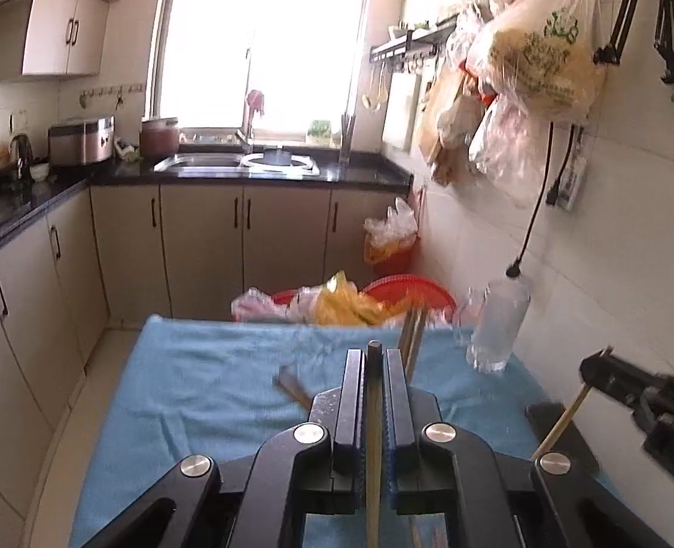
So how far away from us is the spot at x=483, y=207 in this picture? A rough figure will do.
99 centimetres.
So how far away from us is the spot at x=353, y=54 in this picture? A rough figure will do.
176 centimetres.
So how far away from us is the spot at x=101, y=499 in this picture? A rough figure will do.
30 centimetres.
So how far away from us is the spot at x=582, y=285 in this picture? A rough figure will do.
61 centimetres.
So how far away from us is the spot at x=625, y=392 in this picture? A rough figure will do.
14 centimetres.
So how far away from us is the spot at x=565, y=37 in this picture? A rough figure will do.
44 centimetres.
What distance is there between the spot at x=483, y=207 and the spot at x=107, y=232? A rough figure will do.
153 centimetres.
